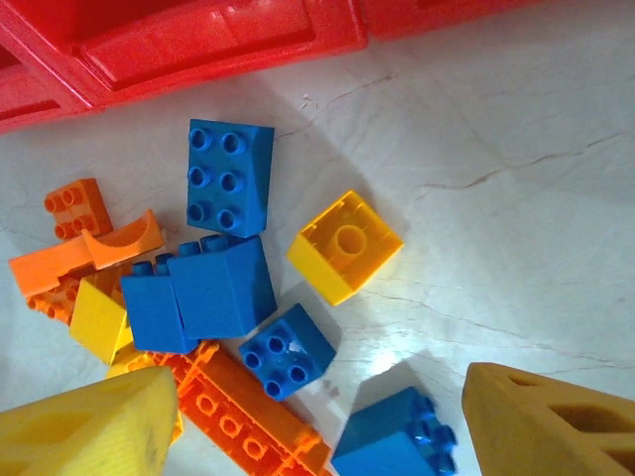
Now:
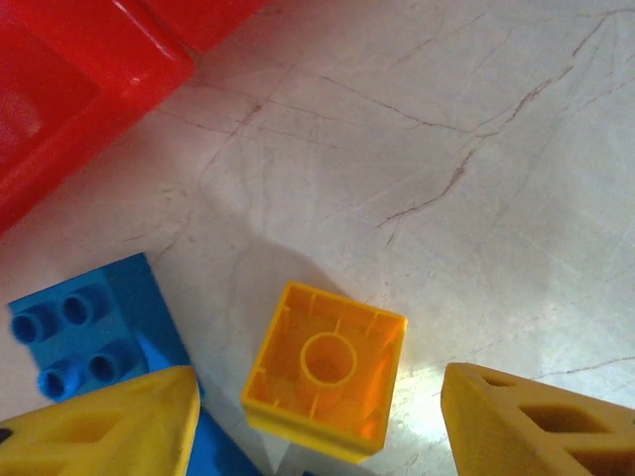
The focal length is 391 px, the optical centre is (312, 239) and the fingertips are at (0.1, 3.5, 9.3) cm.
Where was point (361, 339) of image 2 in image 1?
[374, 242]
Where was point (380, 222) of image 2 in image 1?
[421, 184]
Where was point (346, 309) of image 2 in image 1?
[373, 222]
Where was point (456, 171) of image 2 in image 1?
[481, 177]
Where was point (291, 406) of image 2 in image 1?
[316, 253]
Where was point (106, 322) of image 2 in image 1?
[241, 158]
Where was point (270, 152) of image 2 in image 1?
[380, 108]
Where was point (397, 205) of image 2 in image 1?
[436, 179]
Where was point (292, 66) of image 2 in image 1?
[423, 64]
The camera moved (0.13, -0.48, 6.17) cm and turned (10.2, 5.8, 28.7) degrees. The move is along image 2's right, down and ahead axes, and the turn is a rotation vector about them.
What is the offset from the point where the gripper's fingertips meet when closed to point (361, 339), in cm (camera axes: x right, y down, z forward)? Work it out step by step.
Same point in image 1: (374, 242)
Lens distortion: small
Without the rotation = (374, 242) rotated by (-10.2, -5.8, -28.7) degrees = (347, 288)
Shift in y = 288 - 339 = -51 px
Pixels from centre = 288 - 239 = 49 px
Depth = (focal length · move down - pixels from centre · move ahead) / shift = (391 · (-0.48) - 49 · 6.17) / (-51) = (-187.68 - 302.33) / (-51) = -490.01 / (-51) = 9.6 cm
Right of the camera = (x - centre x) · depth / focal length = (361 - 312) · 9.6 / 391 = 1.2 cm
Down from the camera = (y - centre y) · depth / focal length = (339 - 239) · 9.6 / 391 = 2.5 cm
Offset = (right, down, depth) - fingertips = (1.2, 2.5, 9.6) - (0.1, 3.5, 9.3) = (1.1, -1.0, 0.3) cm
Would the fingertips close on that exact spot? maybe
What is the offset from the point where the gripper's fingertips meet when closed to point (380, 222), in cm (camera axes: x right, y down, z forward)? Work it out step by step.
Same point in image 1: (421, 184)
Lens distortion: small
Without the rotation = (421, 184) rotated by (-10.2, -5.8, -28.7) degrees = (358, 217)
Shift in x = 358 - 380 = -22 px
Pixels from centre = 358 - 312 = 46 px
Depth = (focal length · move right - pixels from centre · move ahead) / shift = (391 · 0.13 - 46 · 6.17) / (-22) = (50.83 - 283.82) / (-22) = -232.99 / (-22) = 10.6 cm
Right of the camera = (x - centre x) · depth / focal length = (380 - 312) · 10.6 / 391 = 1.8 cm
Down from the camera = (y - centre y) · depth / focal length = (222 - 239) · 10.6 / 391 = -0.5 cm
Offset = (right, down, depth) - fingertips = (1.8, -0.5, 10.6) - (0.1, 3.5, 9.3) = (1.7, -4.0, 1.3) cm
Would the fingertips close on that exact spot? no
